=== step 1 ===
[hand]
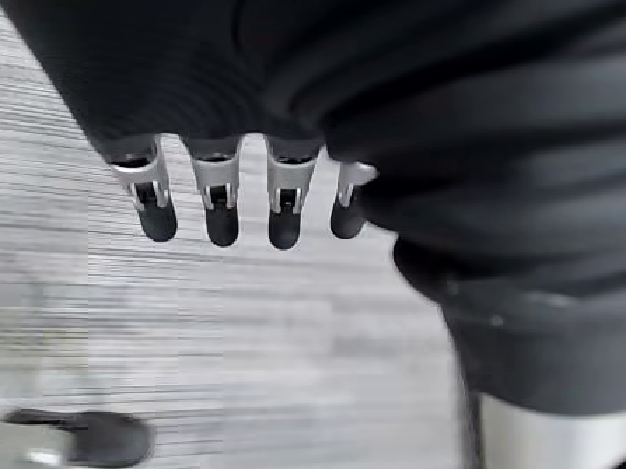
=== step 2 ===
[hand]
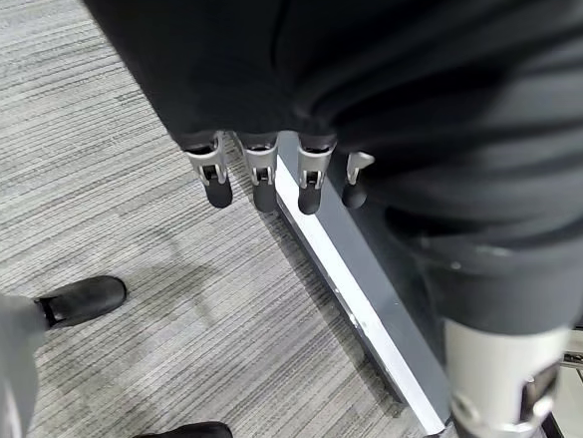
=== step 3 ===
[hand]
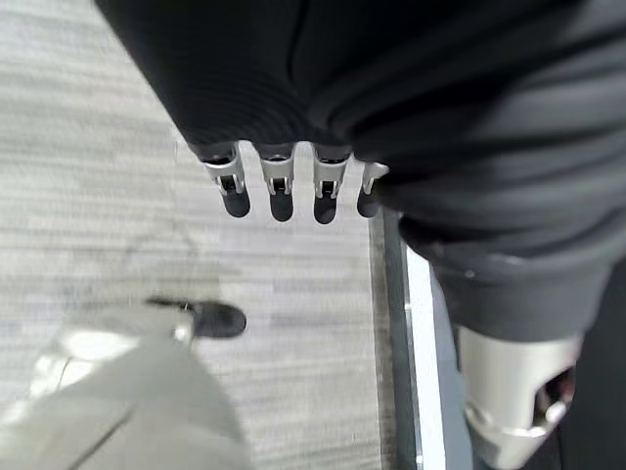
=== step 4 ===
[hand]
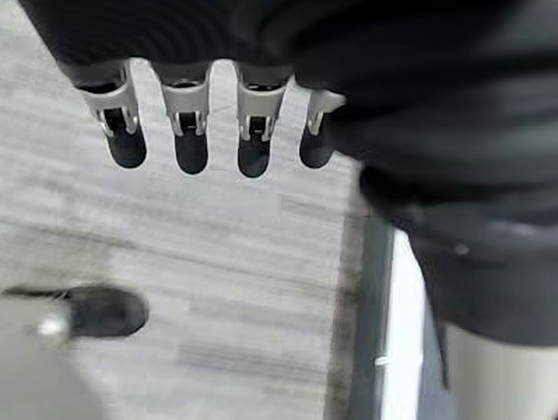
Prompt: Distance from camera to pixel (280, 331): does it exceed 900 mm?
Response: No

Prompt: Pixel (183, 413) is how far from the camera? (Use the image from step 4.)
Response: Around 582 mm

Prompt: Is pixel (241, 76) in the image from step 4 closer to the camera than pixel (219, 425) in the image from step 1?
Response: Yes

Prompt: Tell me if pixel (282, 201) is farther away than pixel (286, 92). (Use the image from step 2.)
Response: Yes

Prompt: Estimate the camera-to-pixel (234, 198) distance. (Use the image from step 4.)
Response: Around 658 mm

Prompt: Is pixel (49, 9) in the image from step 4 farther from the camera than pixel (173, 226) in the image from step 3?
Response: No

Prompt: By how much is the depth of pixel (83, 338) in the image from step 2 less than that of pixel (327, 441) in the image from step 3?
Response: 116 mm

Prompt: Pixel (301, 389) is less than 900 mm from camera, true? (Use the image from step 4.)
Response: Yes

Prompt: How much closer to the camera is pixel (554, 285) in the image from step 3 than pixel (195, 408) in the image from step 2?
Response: 489 mm

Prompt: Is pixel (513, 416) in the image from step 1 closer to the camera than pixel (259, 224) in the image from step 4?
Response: Yes

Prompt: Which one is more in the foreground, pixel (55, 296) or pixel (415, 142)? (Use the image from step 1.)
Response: Pixel (415, 142)

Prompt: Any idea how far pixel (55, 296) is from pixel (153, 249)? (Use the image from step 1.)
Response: Around 149 mm

